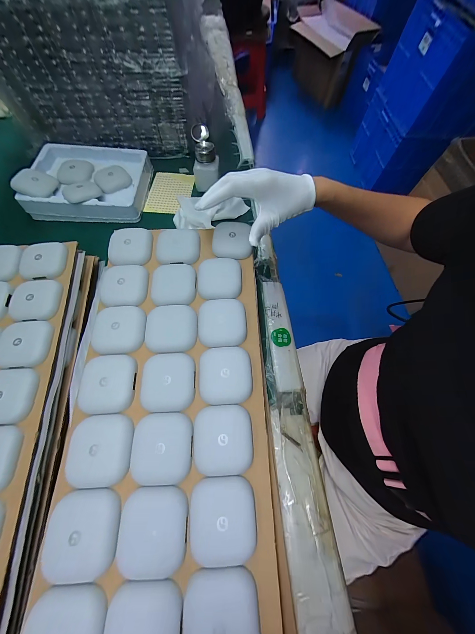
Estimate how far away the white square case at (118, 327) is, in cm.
29.1
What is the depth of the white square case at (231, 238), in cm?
34.7
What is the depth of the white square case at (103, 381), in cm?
26.3
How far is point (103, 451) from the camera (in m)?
0.23
